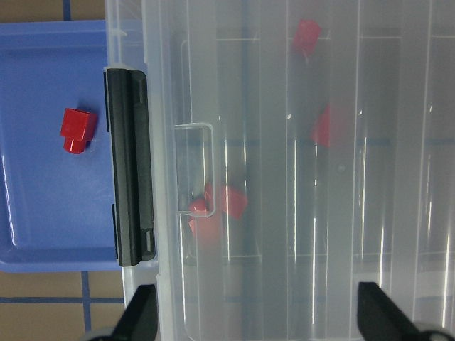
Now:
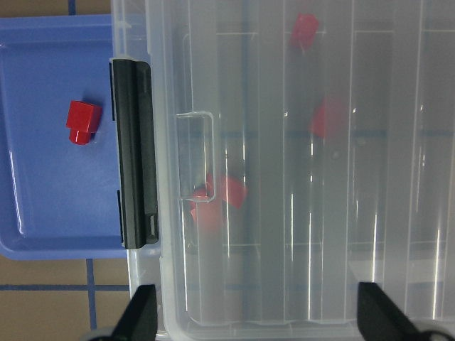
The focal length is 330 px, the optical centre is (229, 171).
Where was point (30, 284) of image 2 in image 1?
[24, 297]
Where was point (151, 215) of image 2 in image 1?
[147, 230]
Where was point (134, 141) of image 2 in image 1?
[129, 154]
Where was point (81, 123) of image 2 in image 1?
[76, 131]
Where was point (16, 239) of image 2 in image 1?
[8, 250]
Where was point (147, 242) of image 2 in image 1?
[143, 259]
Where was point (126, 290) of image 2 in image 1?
[121, 302]
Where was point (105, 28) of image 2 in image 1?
[100, 34]
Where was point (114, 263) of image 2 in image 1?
[109, 275]
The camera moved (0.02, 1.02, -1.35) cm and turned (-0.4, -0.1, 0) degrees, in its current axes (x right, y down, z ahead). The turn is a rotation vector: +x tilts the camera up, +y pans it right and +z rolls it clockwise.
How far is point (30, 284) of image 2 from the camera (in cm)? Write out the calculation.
In image 1: (24, 297)
Lens distortion: small
Corrected for the turn = (24, 297) rotated by (0.4, 0.1, 0) degrees = (25, 294)
Parallax in y = 294 − 284 = 10 px
Pixels from centre = 294 − 171 = 123 px
Depth = (focal length × move down − pixels from centre × move ahead) / parallax = (330 × 1.02 − 123 × (-1.35)) / 10 = (336.6 − (-166.05)) / 10 = 502.65 / 10 = 50.3 cm
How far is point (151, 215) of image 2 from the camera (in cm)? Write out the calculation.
In image 1: (147, 230)
Lens distortion: small
Corrected for the turn = (147, 230) rotated by (0.4, 0.1, 0) degrees = (148, 228)
Parallax in y = 228 − 215 = 13 px
Pixels from centre = 228 − 171 = 57 px
Depth = (focal length × move down − pixels from centre × move ahead) / parallax = (330 × 1.02 − 57 × (-1.35)) / 13 = (336.6 − (-76.95)) / 13 = 413.55 / 13 = 31.8 cm
